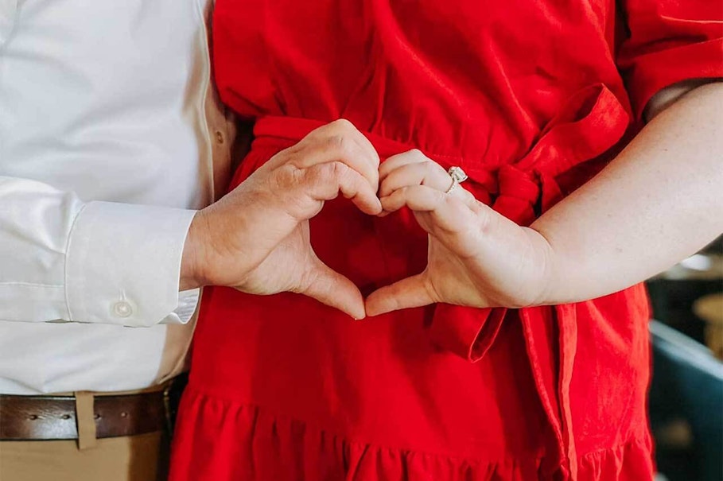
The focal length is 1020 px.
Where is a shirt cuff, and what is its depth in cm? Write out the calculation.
Pixel: (127, 265)
Edges: (92, 322), (164, 207)
Apparent span = √((164 − 92)² + (322 − 207)²) = 136 px
Actual span ≈ 9.8 cm
Distance from the camera = focal length × actual span / apparent span = 1020 × 9.8 / 136 = 73.5 cm
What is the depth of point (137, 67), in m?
0.822
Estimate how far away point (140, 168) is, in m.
0.829
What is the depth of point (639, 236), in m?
0.746
